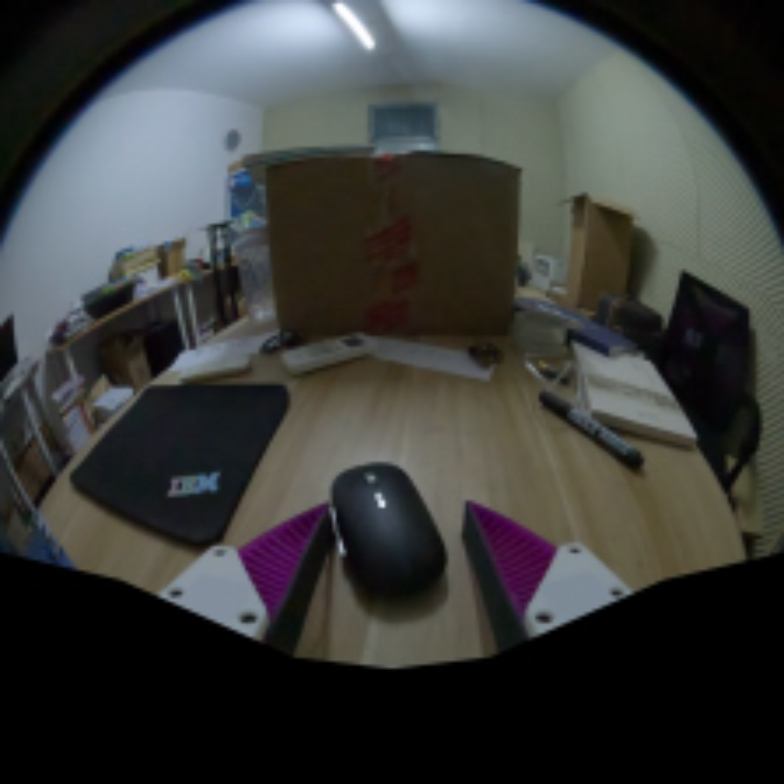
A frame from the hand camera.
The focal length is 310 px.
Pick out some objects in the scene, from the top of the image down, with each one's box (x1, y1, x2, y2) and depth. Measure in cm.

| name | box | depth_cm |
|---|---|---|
| large brown cardboard box | [266, 154, 522, 336] | 42.8 |
| tall brown cardboard box | [556, 192, 634, 312] | 140.4 |
| clear plastic container | [231, 228, 276, 322] | 52.5 |
| tall brown cardboard box | [158, 238, 186, 276] | 182.5 |
| white power strip | [280, 332, 371, 374] | 41.7 |
| white paper sheet | [168, 332, 276, 371] | 48.3 |
| white paper sheet | [371, 336, 494, 382] | 41.4 |
| white book | [574, 343, 696, 448] | 30.7 |
| white power strip | [178, 357, 252, 385] | 39.3 |
| black mouse pad | [70, 385, 287, 546] | 23.3 |
| black marker pen | [539, 392, 644, 469] | 27.2 |
| black computer mouse | [332, 462, 448, 595] | 13.7 |

